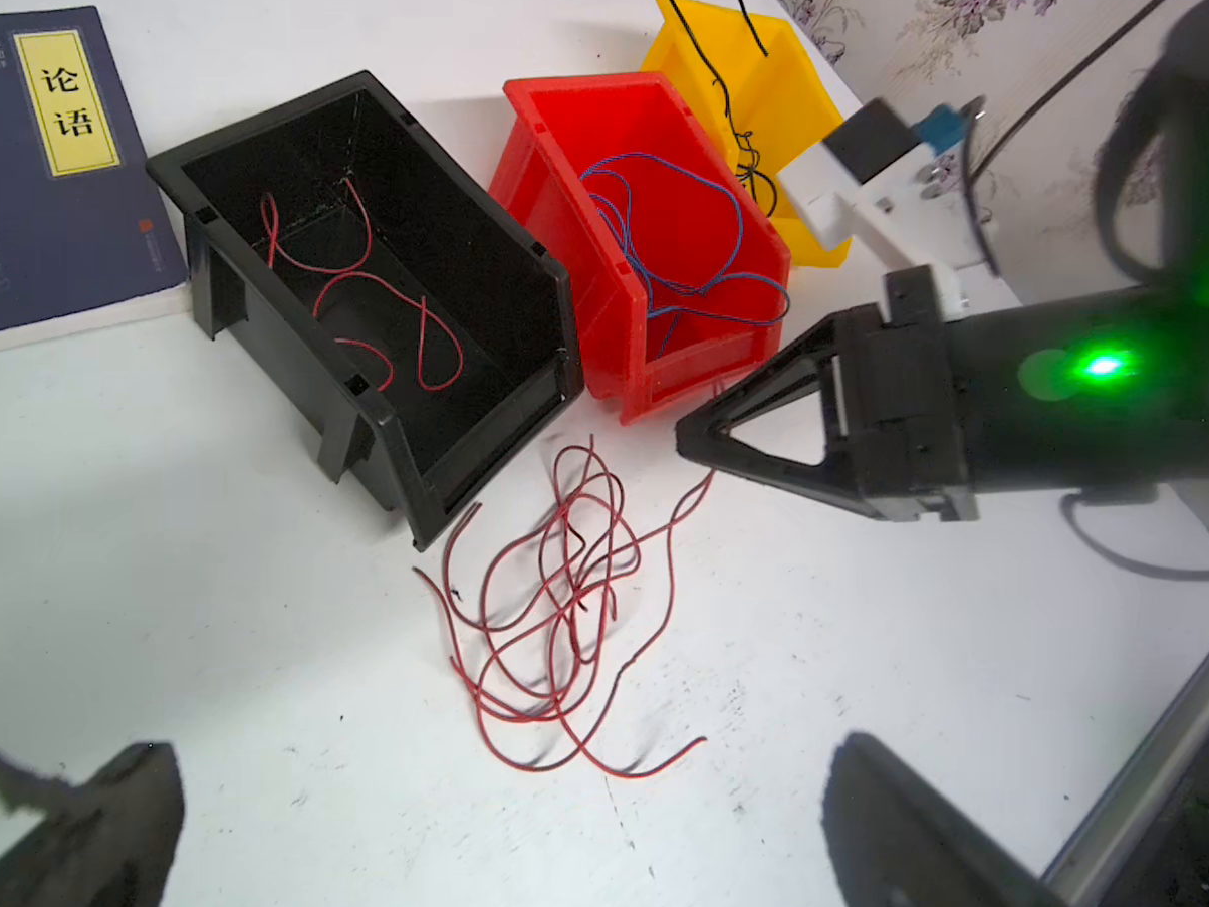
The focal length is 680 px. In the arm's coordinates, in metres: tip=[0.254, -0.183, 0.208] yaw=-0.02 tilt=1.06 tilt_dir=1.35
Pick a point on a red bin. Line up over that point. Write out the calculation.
Red bin: at (608, 335)
Going straight down, the gripper lands at: (331, 813)
Error right in the image ≈ 0.110 m
Error up in the image ≈ 0.201 m
Image right, in the arm's axes = (cos(yaw), sin(yaw)) = (cos(-0.02), sin(-0.02)) = (1.000, -0.020)
Image up, in the arm's axes = (-sin(yaw), cos(yaw)) = (0.020, 1.000)
Move = error right × image right + error up × image up = 0.110 × (1.000, -0.020) + 0.201 × (0.020, 1.000) = (0.114, 0.199) m
Goal = tip + move = (0.254, -0.183) + (0.114, 0.199) = (0.368, 0.016) m
Length of the move = √(0.114² + 0.199²) = 0.229 m
Lined up before moving (within 0.02 m)? 0.229 ≥ 0.02, so no
